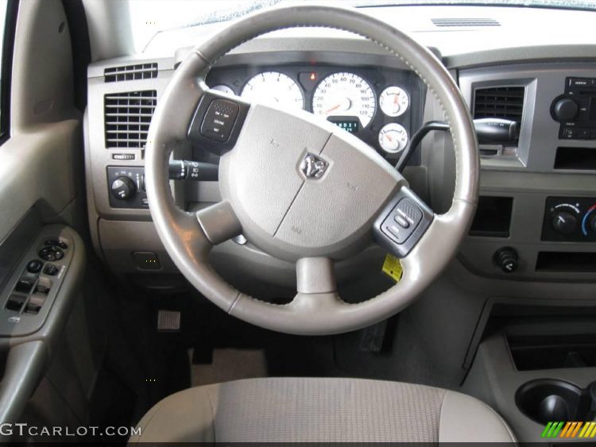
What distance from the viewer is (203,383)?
1.95 m

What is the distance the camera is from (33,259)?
4.16 feet

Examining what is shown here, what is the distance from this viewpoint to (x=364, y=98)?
1.34 meters

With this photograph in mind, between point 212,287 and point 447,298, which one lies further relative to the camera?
point 447,298

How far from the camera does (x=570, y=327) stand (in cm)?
156

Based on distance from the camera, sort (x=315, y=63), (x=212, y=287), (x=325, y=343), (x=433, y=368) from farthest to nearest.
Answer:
1. (x=325, y=343)
2. (x=433, y=368)
3. (x=315, y=63)
4. (x=212, y=287)

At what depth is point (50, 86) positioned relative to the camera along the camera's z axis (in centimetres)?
141

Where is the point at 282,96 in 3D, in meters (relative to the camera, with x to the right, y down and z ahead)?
(-0.04, -0.29, 1.33)

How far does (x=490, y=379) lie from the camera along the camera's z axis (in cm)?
140

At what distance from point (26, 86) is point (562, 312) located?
1440 millimetres

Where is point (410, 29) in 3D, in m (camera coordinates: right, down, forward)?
(0.30, -0.52, 1.54)

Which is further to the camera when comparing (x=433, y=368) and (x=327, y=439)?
(x=433, y=368)

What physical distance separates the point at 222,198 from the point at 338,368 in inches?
42.7

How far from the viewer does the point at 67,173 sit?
1.41 metres

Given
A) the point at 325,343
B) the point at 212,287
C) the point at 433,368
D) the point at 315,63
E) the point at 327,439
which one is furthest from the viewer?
the point at 325,343

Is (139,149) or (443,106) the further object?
(139,149)

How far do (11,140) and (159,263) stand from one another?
0.46 meters

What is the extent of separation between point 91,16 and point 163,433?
101cm

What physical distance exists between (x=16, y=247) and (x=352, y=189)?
2.41 feet

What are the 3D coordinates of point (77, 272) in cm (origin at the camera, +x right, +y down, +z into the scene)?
(-50, 11, 132)

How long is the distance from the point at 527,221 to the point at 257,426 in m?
0.76

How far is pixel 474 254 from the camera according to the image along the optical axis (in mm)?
1394

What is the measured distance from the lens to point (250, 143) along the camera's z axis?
102 cm
